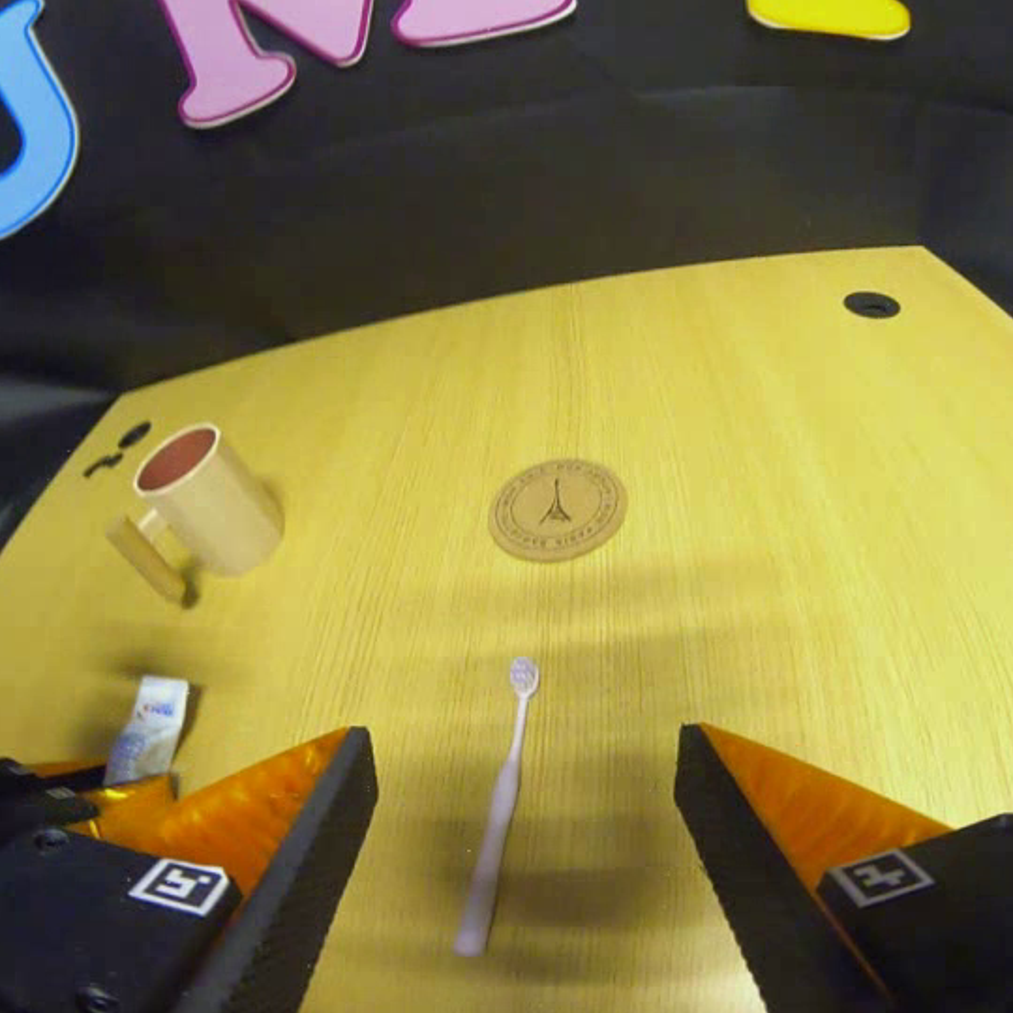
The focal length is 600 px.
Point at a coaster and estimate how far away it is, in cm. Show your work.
Location: (556, 509)
Endpoints: (490, 511), (625, 511)
Size in pixels = 625 − 490 = 135 px
Real size ≈ 8.9 cm
Distance from the camera = focal length × real size / size in pixels = 600 × 8.9 / 135 = 39.6 cm
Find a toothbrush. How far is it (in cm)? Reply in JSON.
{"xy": [499, 809], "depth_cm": 24.4}
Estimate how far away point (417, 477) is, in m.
0.447
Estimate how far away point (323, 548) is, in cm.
41.3
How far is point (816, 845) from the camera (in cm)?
7.7
